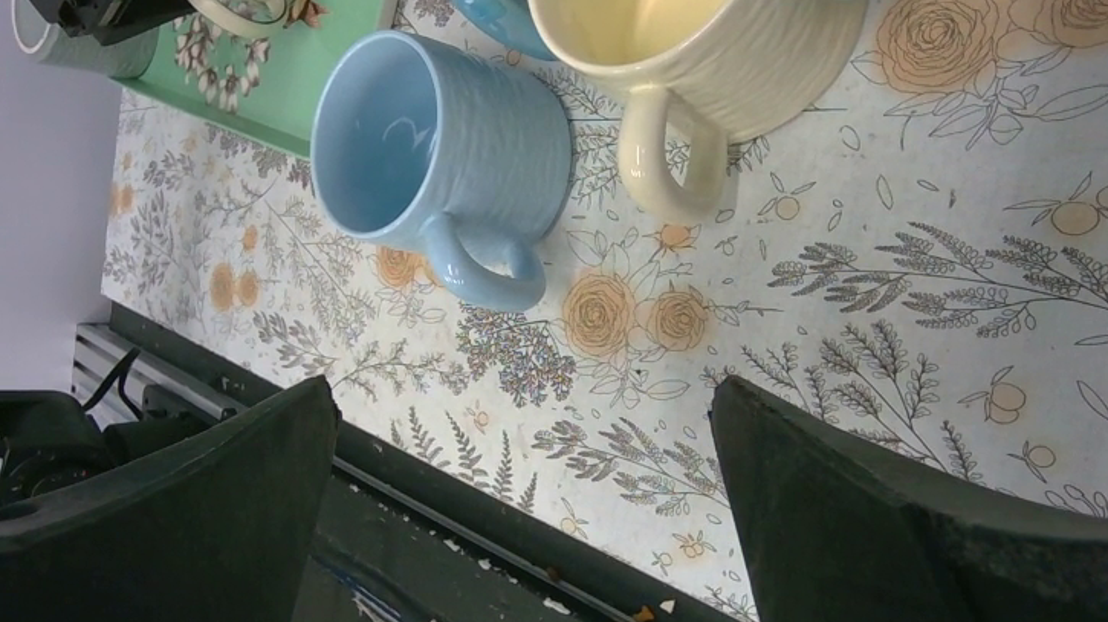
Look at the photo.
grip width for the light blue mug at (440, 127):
3 in
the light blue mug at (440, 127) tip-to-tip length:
5 in
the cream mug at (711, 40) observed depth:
8 in
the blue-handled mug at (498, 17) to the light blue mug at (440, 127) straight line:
2 in
